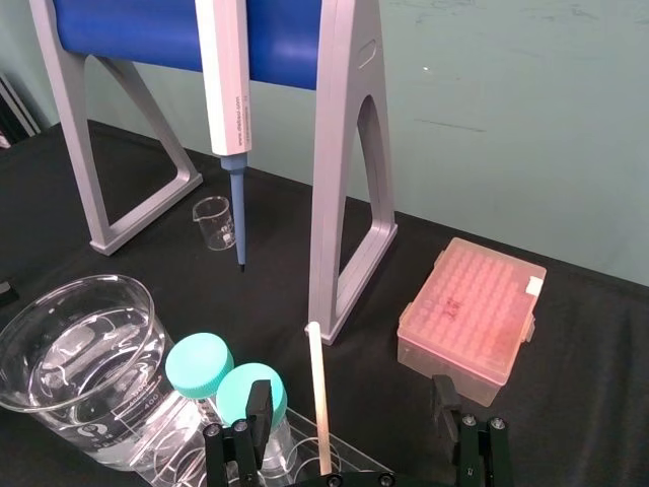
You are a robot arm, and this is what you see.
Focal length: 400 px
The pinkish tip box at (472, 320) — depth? about 306 millimetres
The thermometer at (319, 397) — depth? about 183 millimetres
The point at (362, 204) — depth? about 498 millimetres
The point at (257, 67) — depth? about 266 millimetres
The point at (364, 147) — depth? about 344 millimetres
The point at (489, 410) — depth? about 307 millimetres
